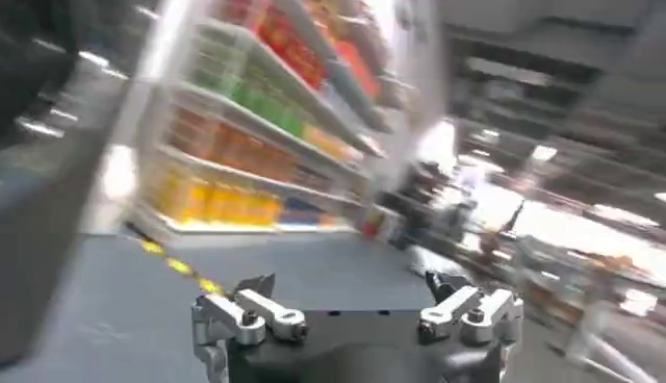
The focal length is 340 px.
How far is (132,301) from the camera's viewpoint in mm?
694

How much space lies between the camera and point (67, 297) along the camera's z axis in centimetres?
62.2

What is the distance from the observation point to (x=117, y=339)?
0.576 m

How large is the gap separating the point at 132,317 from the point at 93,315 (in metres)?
0.064

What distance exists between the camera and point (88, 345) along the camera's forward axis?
1.768ft

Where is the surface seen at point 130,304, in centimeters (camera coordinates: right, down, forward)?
(-41.8, 21.9, 68.5)

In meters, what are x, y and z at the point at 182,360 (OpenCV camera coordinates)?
(-0.270, 0.289, 0.593)

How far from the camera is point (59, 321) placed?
1.848ft

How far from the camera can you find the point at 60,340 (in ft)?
1.729

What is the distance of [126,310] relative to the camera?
2.161 ft

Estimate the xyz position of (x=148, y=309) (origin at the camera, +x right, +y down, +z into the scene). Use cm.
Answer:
(-38.5, 23.2, 69.1)

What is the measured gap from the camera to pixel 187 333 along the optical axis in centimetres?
67.3

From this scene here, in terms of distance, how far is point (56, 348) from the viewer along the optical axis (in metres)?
0.509
